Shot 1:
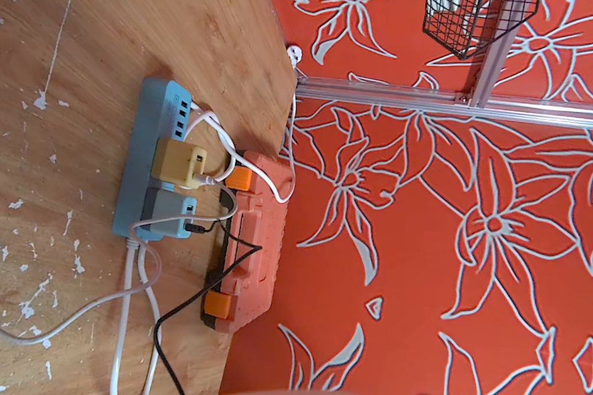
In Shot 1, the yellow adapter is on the left.
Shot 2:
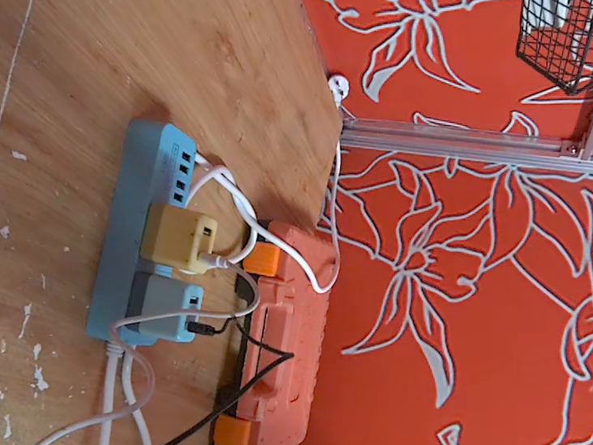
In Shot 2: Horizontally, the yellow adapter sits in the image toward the left.
